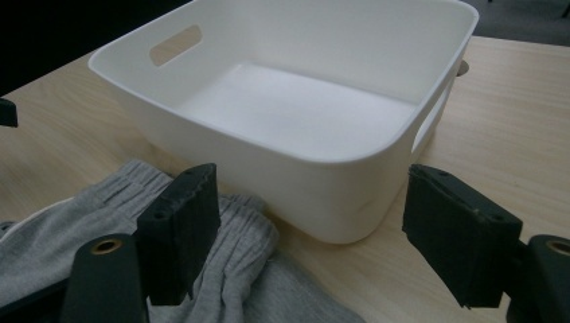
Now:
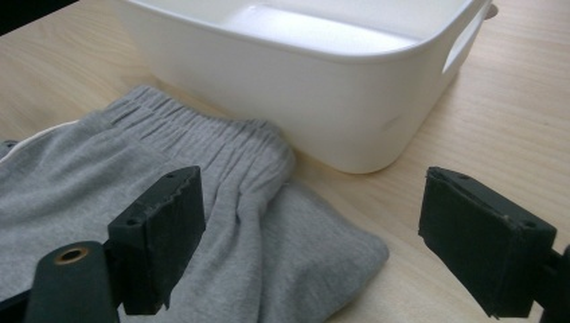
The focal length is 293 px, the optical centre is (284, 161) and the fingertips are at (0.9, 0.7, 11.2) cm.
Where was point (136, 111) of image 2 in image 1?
[127, 187]
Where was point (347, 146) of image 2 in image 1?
[326, 223]
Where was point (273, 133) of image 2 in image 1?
[256, 212]
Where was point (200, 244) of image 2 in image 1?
out of view
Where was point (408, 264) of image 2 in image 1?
out of view
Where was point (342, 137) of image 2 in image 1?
[320, 216]
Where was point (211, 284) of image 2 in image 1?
out of view
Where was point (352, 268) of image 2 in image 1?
out of view
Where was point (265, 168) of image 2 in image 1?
[249, 250]
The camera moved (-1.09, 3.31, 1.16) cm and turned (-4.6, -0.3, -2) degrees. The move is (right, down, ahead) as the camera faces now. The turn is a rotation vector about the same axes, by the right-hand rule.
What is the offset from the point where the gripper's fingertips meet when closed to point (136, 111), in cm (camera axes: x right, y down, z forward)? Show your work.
In image 1: (127, 187)
Lens distortion: small
Without the rotation = (127, 187) rotated by (4.6, 0.3, 2) degrees = (129, 158)
Shift in y = 158 − 111 = 47 px
Pixels from centre = 158 − 161 = -3 px
Depth = (focal length × move down − pixels from centre × move ahead) ÷ shift = (293 × 3.31 − (-3) × 1.16) ÷ 47 = (969.83 − (-3.48)) ÷ 47 = 973.31 ÷ 47 = 20.7 cm
Right of the camera = (x − centre x) × depth ÷ focal length = (136 − 284) × 20.7 ÷ 293 = -10.5 cm
Down from the camera = (y − centre y) × depth ÷ focal length = (111 − 161) × 20.7 ÷ 293 = -3.5 cm
From the fingertips = (right, down, depth) − fingertips = (-10.5, -3.5, 20.7) − (0.9, 0.7, 11.2) = (-11.4, -4.2, 9.5) cm
If I closed now, would that point be between the fingertips? no
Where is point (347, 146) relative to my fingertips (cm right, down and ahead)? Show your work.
In image 1: (326, 223)
Lens distortion: small
Without the rotation = (326, 223) rotated by (4.6, 0.3, 2) degrees = (325, 200)
Shift in y = 200 − 146 = 54 px
Pixels from centre = 200 − 161 = 39 px
Depth = (focal length × move down − pixels from centre × move ahead) ÷ shift = (293 × 3.31 − 39 × 1.16) ÷ 54 = (969.83 − 45.24) ÷ 54 = 924.59 ÷ 54 = 17.1 cm
Right of the camera = (x − centre x) × depth ÷ focal length = (347 − 284) × 17.1 ÷ 293 = 3.7 cm
Down from the camera = (y − centre y) × depth ÷ focal length = (146 − 161) × 17.1 ÷ 293 = -0.9 cm
From the fingertips = (right, down, depth) − fingertips = (3.7, -0.9, 17.1) − (0.9, 0.7, 11.2) = (2.8, -1.6, 5.9) cm
If I closed now, would that point be between the fingertips? no
